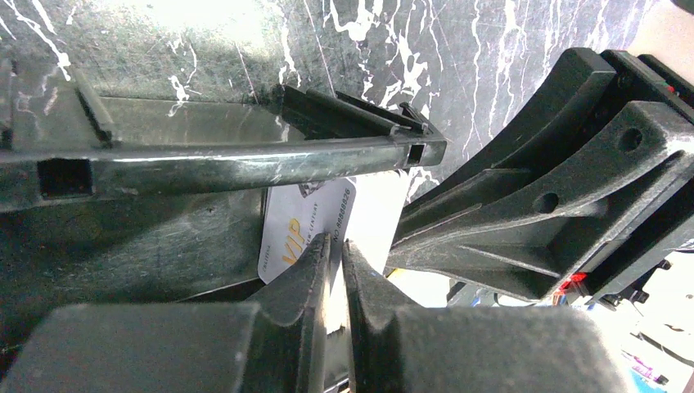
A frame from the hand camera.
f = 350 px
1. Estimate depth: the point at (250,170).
8.2 centimetres
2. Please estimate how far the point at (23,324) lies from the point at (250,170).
12.9 centimetres
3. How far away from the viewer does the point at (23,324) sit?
13.7 centimetres
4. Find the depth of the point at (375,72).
19.1 centimetres
